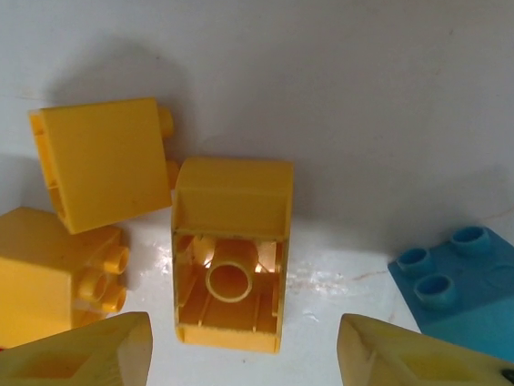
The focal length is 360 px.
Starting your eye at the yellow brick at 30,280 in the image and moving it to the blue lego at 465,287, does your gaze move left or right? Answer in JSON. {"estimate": "right"}
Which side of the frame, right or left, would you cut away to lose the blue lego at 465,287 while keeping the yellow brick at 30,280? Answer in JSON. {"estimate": "right"}
